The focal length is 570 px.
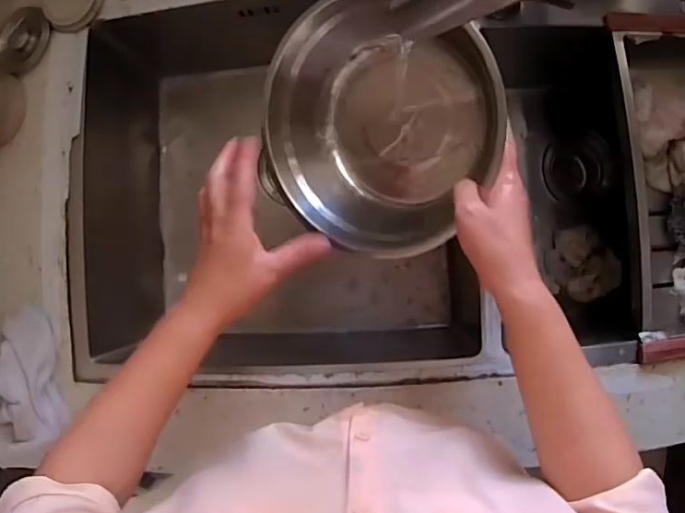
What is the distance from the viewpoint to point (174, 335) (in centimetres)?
41.7

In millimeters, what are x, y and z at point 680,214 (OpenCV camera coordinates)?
(384, -41, 557)

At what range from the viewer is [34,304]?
56.0 cm

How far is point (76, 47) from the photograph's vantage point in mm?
563

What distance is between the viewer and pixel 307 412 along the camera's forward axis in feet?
1.777

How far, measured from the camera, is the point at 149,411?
40.0 centimetres

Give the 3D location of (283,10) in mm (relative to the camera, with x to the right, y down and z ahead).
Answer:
(-63, -277, 592)

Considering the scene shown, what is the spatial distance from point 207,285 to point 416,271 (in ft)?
1.256

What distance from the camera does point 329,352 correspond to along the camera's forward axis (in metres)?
0.766

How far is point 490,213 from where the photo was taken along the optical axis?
0.402 metres

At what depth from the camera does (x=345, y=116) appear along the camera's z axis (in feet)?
1.787

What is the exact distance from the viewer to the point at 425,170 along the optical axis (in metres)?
0.514

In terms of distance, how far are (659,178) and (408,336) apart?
383 millimetres

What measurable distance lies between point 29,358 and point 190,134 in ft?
1.295

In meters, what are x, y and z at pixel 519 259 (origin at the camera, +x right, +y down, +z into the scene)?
(0.126, 0.004, 0.391)

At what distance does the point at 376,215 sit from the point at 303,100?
0.145m
